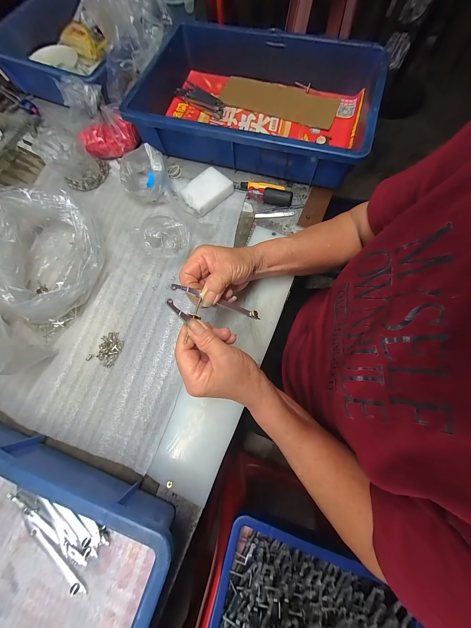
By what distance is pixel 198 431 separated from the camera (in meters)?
0.274

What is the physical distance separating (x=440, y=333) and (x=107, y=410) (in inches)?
14.84

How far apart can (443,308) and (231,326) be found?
0.735 ft

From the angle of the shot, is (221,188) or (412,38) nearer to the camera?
(221,188)

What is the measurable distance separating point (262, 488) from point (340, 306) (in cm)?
70.0

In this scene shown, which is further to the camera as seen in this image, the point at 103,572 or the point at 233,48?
the point at 233,48

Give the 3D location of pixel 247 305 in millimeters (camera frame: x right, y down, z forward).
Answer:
(19, -13, 322)

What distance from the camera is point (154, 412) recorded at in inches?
11.35

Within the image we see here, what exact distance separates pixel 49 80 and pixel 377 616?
109.3 centimetres

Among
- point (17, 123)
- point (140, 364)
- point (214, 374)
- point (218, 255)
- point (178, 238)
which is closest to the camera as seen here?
point (214, 374)

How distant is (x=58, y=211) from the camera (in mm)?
350

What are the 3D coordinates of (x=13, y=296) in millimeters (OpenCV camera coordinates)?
(-296, -23, 280)

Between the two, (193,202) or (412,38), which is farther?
(412,38)

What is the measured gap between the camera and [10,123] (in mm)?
479

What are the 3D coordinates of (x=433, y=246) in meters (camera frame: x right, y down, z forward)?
(0.157, -0.053, 0.167)

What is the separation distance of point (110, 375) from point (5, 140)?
59.0cm

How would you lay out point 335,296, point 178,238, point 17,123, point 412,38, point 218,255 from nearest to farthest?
point 218,255 < point 335,296 < point 178,238 < point 17,123 < point 412,38

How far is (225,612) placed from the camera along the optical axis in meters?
0.324

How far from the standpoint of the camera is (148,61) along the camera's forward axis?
0.418 meters

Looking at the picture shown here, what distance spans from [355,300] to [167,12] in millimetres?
688

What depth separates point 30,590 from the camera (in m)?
0.238

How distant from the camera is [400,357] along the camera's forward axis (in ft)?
0.566

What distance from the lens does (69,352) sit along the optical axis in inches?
12.52
